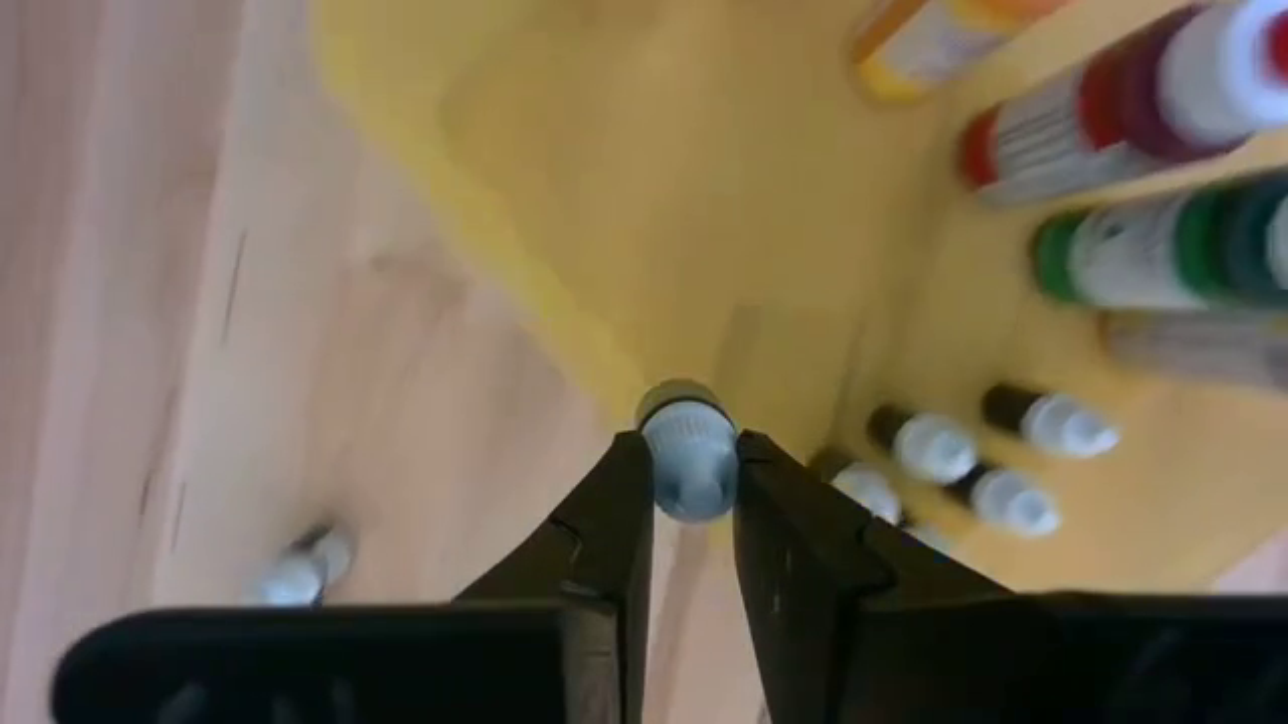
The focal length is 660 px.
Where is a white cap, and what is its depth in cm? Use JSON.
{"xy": [1009, 501], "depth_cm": 19.1}
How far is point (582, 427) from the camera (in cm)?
22.6
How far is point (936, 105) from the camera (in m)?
0.218
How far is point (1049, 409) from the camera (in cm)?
19.6
